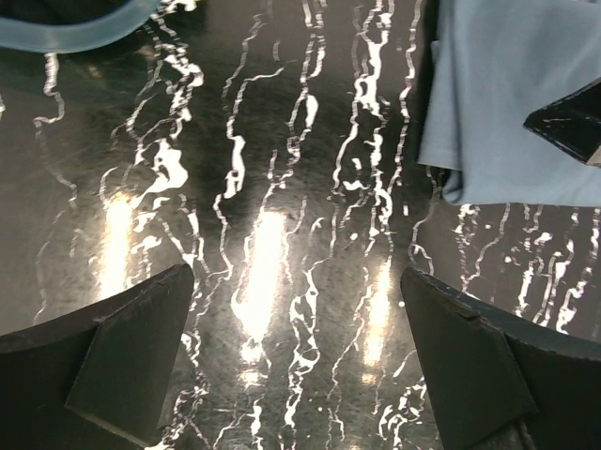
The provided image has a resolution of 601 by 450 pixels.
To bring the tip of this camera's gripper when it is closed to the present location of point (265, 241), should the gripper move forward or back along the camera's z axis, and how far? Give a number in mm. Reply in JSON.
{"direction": "forward", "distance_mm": 176}

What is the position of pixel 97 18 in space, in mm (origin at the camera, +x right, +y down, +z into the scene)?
(-124, -128, 220)

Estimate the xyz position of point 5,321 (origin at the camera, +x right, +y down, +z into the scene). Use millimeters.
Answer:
(-227, 71, 277)

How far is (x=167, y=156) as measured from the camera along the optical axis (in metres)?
0.294

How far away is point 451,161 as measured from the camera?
1.102 feet

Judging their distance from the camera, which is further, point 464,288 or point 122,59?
point 464,288

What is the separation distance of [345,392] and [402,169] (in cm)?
23.0

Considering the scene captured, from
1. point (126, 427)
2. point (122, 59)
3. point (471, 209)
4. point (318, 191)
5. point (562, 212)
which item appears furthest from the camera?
point (562, 212)

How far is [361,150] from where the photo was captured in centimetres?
33.9

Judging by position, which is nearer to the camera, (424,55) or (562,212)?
(424,55)

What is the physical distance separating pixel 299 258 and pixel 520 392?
270 mm

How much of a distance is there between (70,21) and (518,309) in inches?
19.23

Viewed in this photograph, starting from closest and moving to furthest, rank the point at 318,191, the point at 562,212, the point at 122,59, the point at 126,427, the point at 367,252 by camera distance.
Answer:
the point at 126,427, the point at 122,59, the point at 318,191, the point at 367,252, the point at 562,212

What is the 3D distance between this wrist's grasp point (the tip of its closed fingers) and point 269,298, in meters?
0.191

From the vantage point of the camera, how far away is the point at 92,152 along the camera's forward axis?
279 millimetres

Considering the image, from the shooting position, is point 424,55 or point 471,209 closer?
point 424,55

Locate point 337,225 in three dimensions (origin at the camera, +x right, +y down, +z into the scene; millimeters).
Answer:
(33, -3, 342)

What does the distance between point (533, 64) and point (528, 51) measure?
0.045 feet

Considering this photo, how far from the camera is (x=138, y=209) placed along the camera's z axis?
29.3 centimetres

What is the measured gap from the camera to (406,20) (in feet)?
1.097

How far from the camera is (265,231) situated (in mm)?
324

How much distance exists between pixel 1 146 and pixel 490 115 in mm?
400

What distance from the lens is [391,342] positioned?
376 millimetres

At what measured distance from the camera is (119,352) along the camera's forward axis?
91mm

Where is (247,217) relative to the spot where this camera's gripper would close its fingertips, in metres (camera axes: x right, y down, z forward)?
(-0.045, -0.029, 0.169)

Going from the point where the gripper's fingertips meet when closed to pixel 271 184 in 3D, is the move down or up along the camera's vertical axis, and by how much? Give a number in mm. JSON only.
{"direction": "up", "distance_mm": 58}

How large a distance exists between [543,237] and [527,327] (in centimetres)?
39.5
